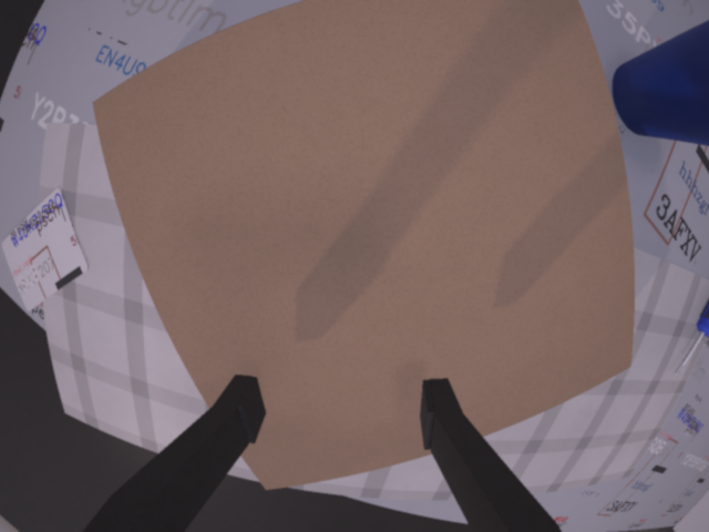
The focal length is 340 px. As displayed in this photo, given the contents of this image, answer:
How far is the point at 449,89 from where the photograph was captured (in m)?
0.11

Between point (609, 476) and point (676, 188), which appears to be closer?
point (676, 188)

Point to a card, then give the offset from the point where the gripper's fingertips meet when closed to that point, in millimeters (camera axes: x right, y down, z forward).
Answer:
(44, 252), offset (-193, -58, 37)

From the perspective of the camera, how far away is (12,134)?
138 millimetres

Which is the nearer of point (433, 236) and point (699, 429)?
point (433, 236)

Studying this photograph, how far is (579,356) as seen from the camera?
14.2 centimetres

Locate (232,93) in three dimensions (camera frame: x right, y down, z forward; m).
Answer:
(-0.046, -0.063, 0.110)

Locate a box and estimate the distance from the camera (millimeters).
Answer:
[380,218], 123 millimeters

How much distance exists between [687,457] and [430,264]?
47.3 centimetres

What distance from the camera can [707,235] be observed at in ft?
0.54

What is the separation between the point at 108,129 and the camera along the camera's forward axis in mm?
111

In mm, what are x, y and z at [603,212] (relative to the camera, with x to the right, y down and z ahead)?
(110, -24, 123)

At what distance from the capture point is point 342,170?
11.9cm

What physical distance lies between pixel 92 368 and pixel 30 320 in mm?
1380

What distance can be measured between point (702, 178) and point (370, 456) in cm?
29.4

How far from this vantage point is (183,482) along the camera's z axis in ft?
0.25

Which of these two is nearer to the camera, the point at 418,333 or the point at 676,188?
the point at 418,333

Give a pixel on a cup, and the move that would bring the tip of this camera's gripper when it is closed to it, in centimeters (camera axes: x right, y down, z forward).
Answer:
(691, 90), offset (14.8, -12.5, -4.0)

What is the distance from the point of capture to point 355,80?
0.11 metres

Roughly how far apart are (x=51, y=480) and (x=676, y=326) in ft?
8.69
